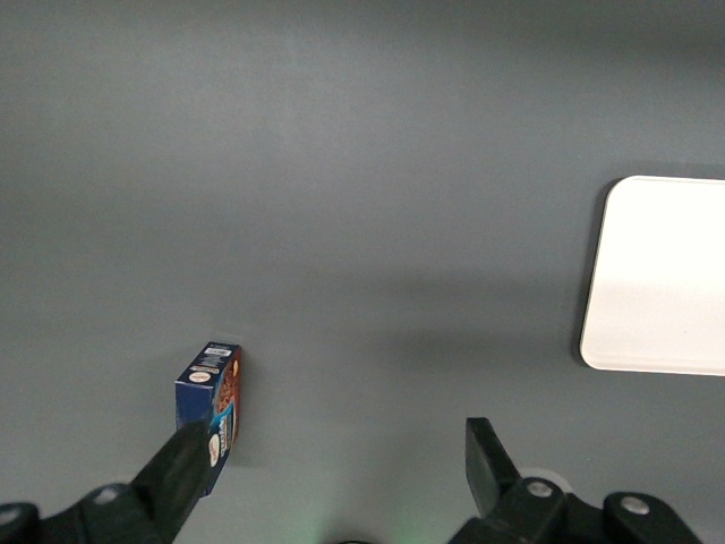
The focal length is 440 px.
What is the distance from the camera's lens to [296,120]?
0.550 m

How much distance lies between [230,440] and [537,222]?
52.4 centimetres

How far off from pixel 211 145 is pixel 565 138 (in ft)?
1.474

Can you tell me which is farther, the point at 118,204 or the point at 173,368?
the point at 173,368

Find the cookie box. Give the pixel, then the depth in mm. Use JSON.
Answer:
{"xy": [212, 398], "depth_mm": 519}

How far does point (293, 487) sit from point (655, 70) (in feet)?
2.486

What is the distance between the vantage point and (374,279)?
1.965 ft

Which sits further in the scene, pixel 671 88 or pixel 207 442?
pixel 671 88

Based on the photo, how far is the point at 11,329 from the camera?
624 millimetres

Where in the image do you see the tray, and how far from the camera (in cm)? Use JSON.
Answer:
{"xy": [664, 279], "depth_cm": 58.8}

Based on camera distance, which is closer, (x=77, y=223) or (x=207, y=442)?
(x=207, y=442)

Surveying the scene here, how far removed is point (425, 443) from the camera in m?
0.660

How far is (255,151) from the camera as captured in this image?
1.836 ft

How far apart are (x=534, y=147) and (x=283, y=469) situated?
0.585 metres

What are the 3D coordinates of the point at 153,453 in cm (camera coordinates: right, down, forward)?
(-32.7, 27.1, 67.2)

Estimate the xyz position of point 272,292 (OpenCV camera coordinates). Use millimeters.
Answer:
(-129, 20, 606)

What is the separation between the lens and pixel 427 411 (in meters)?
0.647

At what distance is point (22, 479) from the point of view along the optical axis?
68.7cm

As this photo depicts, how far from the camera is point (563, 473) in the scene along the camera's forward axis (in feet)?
2.196
